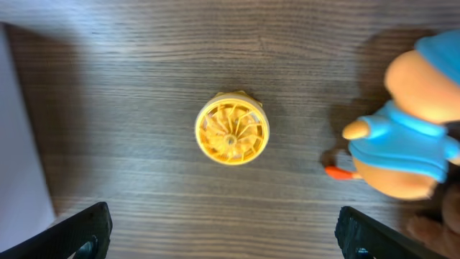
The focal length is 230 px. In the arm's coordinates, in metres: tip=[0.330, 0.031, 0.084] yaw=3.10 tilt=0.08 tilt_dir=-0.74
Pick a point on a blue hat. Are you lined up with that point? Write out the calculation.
Blue hat: pixel (438, 47)
Going straight down, the gripper lands at: (235, 141)
Gap right in the picture: about 0.106 m
Gap up in the picture: about 0.063 m
Picture right, in the arm's axes = (cos(yaw), sin(yaw)) = (cos(3.10), sin(3.10)) = (-0.999, 0.042)
Picture up, in the arm's axes = (-sin(yaw), cos(yaw)) = (-0.042, -0.999)
Move = gap right * picture right + gap up * picture up = 0.106 * (-0.999, 0.042) + 0.063 * (-0.042, -0.999) = (-0.109, -0.058) m
Goal = tip + move = (0.330, 0.031) + (-0.109, -0.058) = (0.221, -0.027) m
Length of the move = sqrt((-0.109)^2 + (-0.058)^2) = 0.123 m
Lined up (within 0.02 m)? 0.123 >= 0.02, so no
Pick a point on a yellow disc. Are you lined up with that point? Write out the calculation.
Yellow disc: pixel (232, 128)
Going straight down, the gripper lands at: (235, 141)
Gap right in the picture: about -0.002 m
Gap up in the picture: about 0.010 m
Picture right, in the arm's axes = (cos(yaw), sin(yaw)) = (cos(3.10), sin(3.10)) = (-0.999, 0.042)
Picture up, in the arm's axes = (-sin(yaw), cos(yaw)) = (-0.042, -0.999)
Move = gap right * picture right + gap up * picture up = -0.002 * (-0.999, 0.042) + 0.010 * (-0.042, -0.999) = (0.002, -0.010) m
Goal = tip + move = (0.330, 0.031) + (0.002, -0.010) = (0.332, 0.021) m
Length of the move = sqrt(0.002^2 + (-0.010)^2) = 0.010 m
Lined up (within 0.02 m)? 0.010 < 0.02, so yes
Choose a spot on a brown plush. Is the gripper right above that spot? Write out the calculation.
Brown plush: pixel (438, 234)
Going straight down, the gripper lands at: (235, 141)
Gap right in the picture: about 0.163 m
Gap up in the picture: about -0.078 m
Picture right, in the arm's axes = (cos(yaw), sin(yaw)) = (cos(3.10), sin(3.10)) = (-0.999, 0.042)
Picture up, in the arm's axes = (-sin(yaw), cos(yaw)) = (-0.042, -0.999)
Move = gap right * picture right + gap up * picture up = 0.163 * (-0.999, 0.042) + (-0.078) * (-0.042, -0.999) = (-0.160, 0.085) m
Goal = tip + move = (0.330, 0.031) + (-0.160, 0.085) = (0.170, 0.116) m
Length of the move = sqrt((-0.160)^2 + 0.085^2) = 0.181 m
Lined up (within 0.02 m)? 0.181 >= 0.02, so no
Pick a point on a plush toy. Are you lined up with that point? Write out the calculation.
Plush toy: pixel (403, 147)
Going straight down, the gripper lands at: (235, 141)
Gap right in the picture: about 0.100 m
Gap up in the picture: about 0.008 m (measured in the arm's xy plane; from this camera angle, the point appears below the landing spot)
Picture right, in the arm's axes = (cos(yaw), sin(yaw)) = (cos(3.10), sin(3.10)) = (-0.999, 0.042)
Picture up, in the arm's axes = (-sin(yaw), cos(yaw)) = (-0.042, -0.999)
Move = gap right * picture right + gap up * picture up = 0.100 * (-0.999, 0.042) + 0.008 * (-0.042, -0.999) = (-0.100, -0.004) m
Goal = tip + move = (0.330, 0.031) + (-0.100, -0.004) = (0.230, 0.027) m
Length of the move = sqrt((-0.100)^2 + (-0.004)^2) = 0.100 m
Lined up (within 0.02 m)? 0.100 >= 0.02, so no
